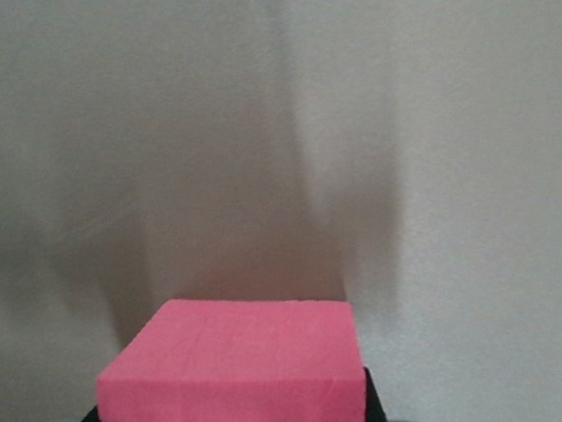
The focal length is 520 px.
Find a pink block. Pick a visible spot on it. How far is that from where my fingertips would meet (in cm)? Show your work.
Where the fingertips would meet: pixel (246, 409), depth ≈ 16.4 cm
Pink block: pixel (231, 402), depth ≈ 11.0 cm
Ahead = object depth - fingertip depth = 11.0 - 16.4 = -5.4 cm
Right of the fingertips ≈ 0.0 cm
Down from the fingertips ≈ -2.2 cm
Distance = √(ahead² + right² + down²) = √((-5.4)² + 0.0² + (-2.2)²) = 5.8 cm
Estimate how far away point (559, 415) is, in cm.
18.1
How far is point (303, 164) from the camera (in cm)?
16.1
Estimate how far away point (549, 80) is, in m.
0.157
